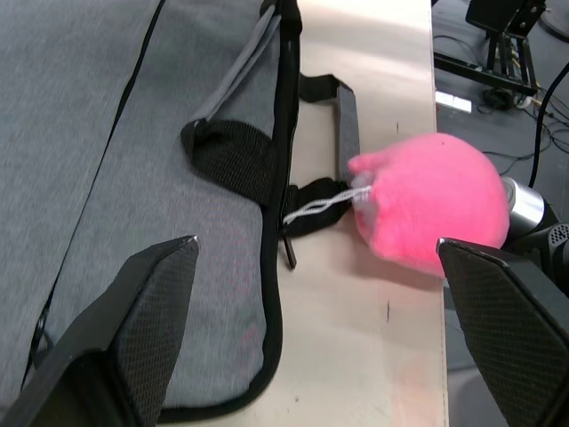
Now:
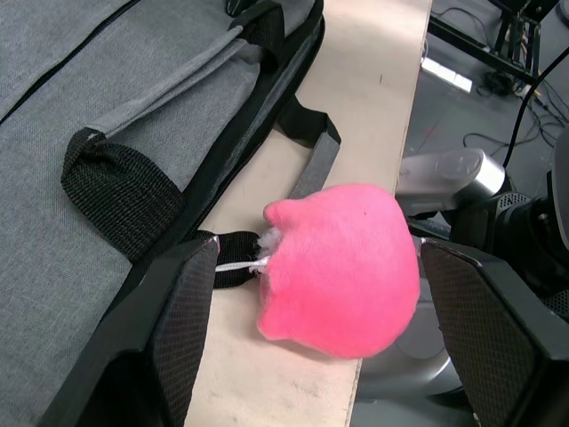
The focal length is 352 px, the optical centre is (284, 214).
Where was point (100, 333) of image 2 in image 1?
on the gripper
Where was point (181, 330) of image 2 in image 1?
on the gripper
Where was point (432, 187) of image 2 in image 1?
hidden
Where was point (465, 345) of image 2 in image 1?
on the gripper
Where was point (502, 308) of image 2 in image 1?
on the gripper
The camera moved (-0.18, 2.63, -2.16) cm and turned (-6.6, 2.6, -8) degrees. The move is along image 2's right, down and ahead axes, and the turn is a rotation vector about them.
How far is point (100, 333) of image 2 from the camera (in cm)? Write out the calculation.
In image 1: it moves with the camera, so can't triangulate
Depth by eye ≈ 6.1 cm
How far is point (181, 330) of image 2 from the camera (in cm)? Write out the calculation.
In image 1: it moves with the camera, so can't triangulate
Depth by eye ≈ 7.1 cm
